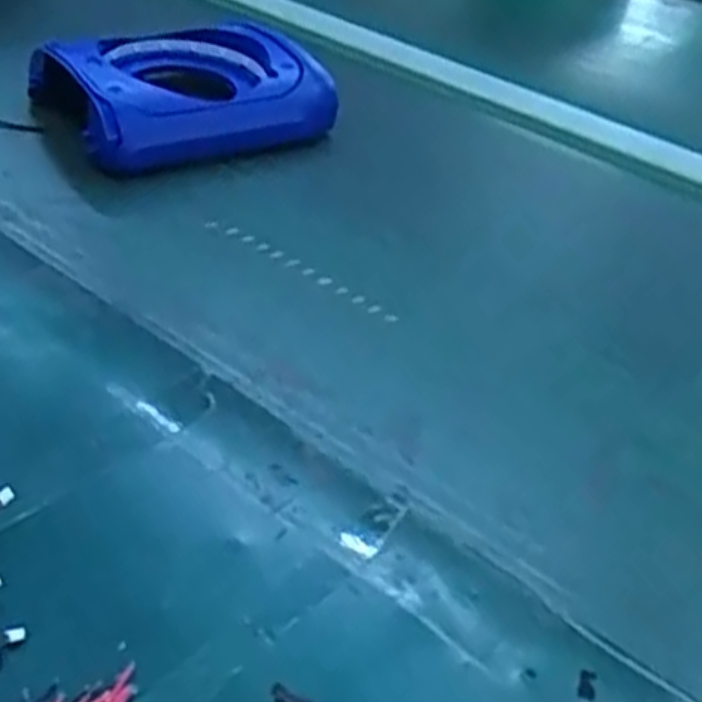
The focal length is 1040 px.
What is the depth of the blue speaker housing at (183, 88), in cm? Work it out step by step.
Endpoints: (32, 102), (325, 68)
Real span ≈ 25.3 cm
Apparent span = sqrt((325 - 32)^2 + (102 - 68)^2) = 295 px
Distance from the camera = focal length * real span / apparent span = 1040 * 25.3 / 295 = 89.2 cm
